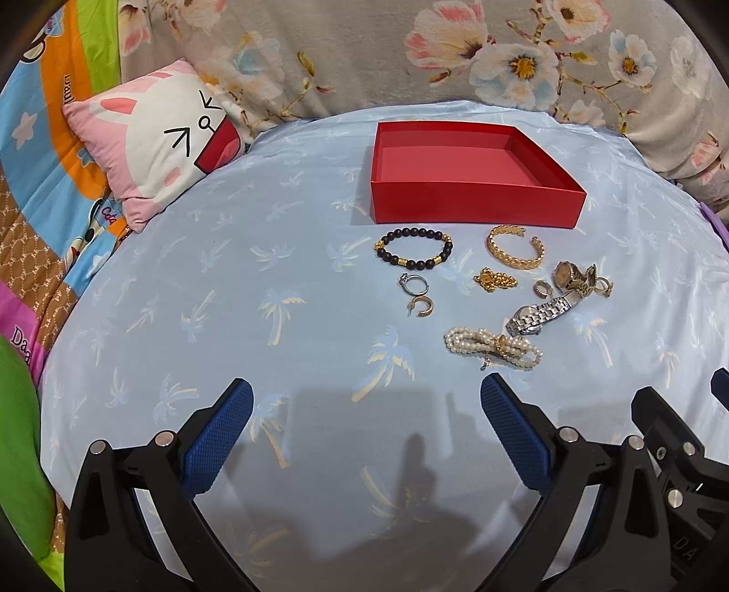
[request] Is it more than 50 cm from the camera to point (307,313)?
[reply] no
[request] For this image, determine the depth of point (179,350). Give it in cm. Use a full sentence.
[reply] Point (179,350) lies at roughly 20.6 cm from the camera.
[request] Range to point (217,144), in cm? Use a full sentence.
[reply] In camera coordinates, point (217,144) has a depth of 49.0 cm.
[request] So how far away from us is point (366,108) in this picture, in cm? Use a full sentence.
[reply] In this image, the depth of point (366,108) is roughly 54.9 cm.
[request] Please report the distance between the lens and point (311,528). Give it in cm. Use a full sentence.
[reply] From where the picture was taken, point (311,528) is about 11.7 cm away.
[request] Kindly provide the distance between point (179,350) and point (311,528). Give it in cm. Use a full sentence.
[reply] As the crow flies, point (179,350) to point (311,528) is 18.1 cm.
